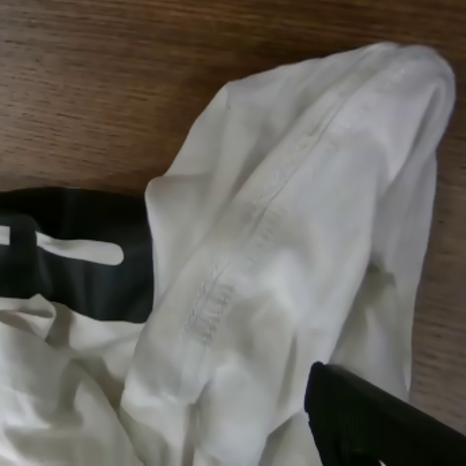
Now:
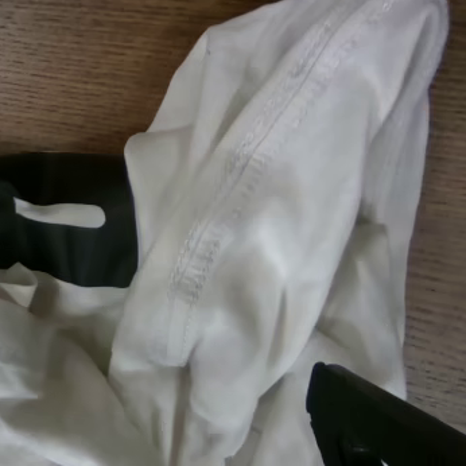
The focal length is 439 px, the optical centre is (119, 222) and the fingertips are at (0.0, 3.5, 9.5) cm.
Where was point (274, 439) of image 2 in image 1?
out of view
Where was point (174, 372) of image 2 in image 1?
[185, 409]
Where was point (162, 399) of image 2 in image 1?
[171, 435]
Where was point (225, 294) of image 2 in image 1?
[238, 337]
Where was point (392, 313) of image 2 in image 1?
[399, 359]
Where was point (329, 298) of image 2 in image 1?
[338, 345]
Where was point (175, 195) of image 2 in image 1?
[193, 239]
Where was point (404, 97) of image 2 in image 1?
[413, 158]
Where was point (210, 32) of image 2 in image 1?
[230, 88]
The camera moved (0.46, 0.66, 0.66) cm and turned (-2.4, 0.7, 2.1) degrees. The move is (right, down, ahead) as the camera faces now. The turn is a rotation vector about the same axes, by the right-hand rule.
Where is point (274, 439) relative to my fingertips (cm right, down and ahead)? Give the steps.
In image 1: out of view, so can't triangulate
Depth ≈ 14.4 cm
Right of the camera = (x - centre x) * depth / focal length = (274 - 119) * 14.4 / 439 = 5.1 cm
Down from the camera = (y - centre y) * depth / focal length = (439 - 222) * 14.4 / 439 = 7.1 cm
Offset = (right, down, depth) - fingertips = (5.1, 7.1, 14.4) - (0.0, 3.5, 9.5) = (5.1, 3.6, 4.9) cm
Between the fingers? no
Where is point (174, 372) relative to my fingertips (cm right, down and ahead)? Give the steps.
In image 1: (185, 409)
Lens distortion: small, but the shift is too small to rely on once the turn is undone
Depth ≈ 13.6 cm
Right of the camera = (x - centre x) * depth / focal length = (174 - 119) * 13.6 / 439 = 1.7 cm
Down from the camera = (y - centre y) * depth / focal length = (372 - 222) * 13.6 / 439 = 4.6 cm
Offset = (right, down, depth) - fingertips = (1.7, 4.6, 13.6) - (0.0, 3.5, 9.5) = (1.7, 1.1, 4.1) cm
Between the fingers? no
